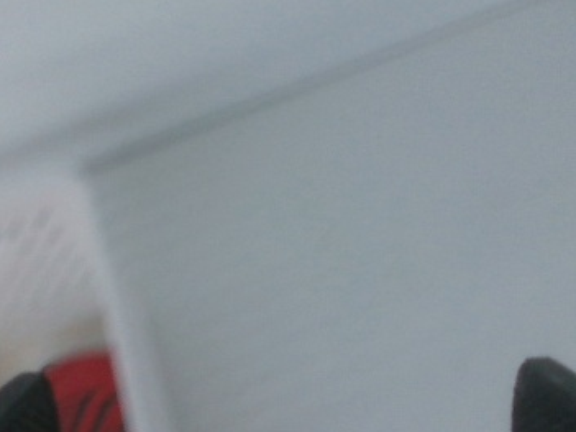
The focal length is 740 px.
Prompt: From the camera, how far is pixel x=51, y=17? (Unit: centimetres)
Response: ~41.9 cm.

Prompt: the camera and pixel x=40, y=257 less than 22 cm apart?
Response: No.

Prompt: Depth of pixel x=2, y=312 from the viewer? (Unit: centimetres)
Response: ~43.2 cm.

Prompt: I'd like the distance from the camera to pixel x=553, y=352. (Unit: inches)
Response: ~17.3 in.

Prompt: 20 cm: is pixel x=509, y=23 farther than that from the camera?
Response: Yes.

